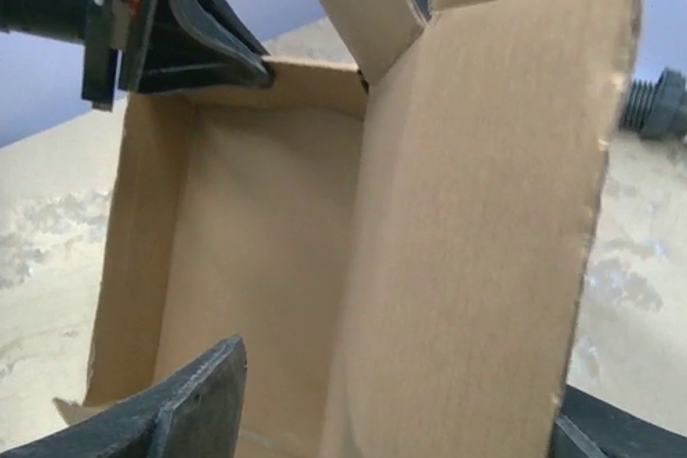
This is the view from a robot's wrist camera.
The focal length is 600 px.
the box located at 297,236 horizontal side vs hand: left
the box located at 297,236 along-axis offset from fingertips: 8in
